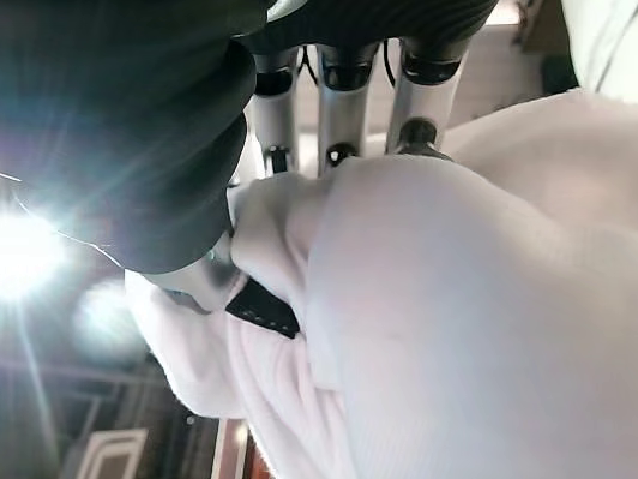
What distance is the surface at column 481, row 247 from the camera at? 2.7 inches.
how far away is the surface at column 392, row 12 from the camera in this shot 3.1 inches.
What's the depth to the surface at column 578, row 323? 2.5 inches.
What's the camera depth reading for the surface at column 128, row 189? 1.9 inches.
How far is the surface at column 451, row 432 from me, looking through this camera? 2.5 inches.
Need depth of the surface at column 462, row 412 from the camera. 2.5 inches.
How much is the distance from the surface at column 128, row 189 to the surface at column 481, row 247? 2.3 inches.
